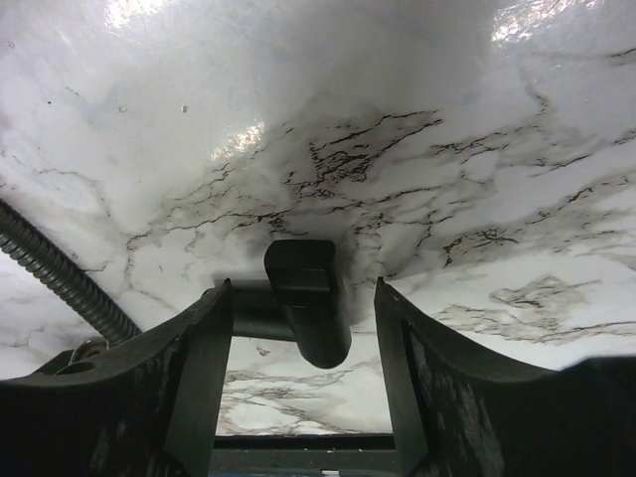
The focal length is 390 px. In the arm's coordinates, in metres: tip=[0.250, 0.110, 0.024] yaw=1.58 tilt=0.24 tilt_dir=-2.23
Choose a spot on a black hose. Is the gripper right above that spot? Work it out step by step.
Black hose: pixel (23, 242)
Spot straight below the gripper: (304, 292)
Offset right in the image ≈ -0.122 m
Offset up in the image ≈ 0.005 m
Image right, in the arm's axes = (cos(yaw), sin(yaw)) = (cos(1.58), sin(1.58)) = (-0.009, 1.000)
Image up, in the arm's axes = (-sin(yaw), cos(yaw)) = (-1.000, -0.009)
Move = offset right · image right + offset up · image up = -0.122 · (-0.009, 1.000) + 0.005 · (-1.000, -0.009) = (-0.004, -0.122) m
Target = tip + move = (0.250, 0.110) + (-0.004, -0.122) = (0.246, -0.012) m
Distance to move = √((-0.004)² + (-0.122)²) = 0.122 m
Lined up (within 0.02 m)? 0.122 ≥ 0.02, so no
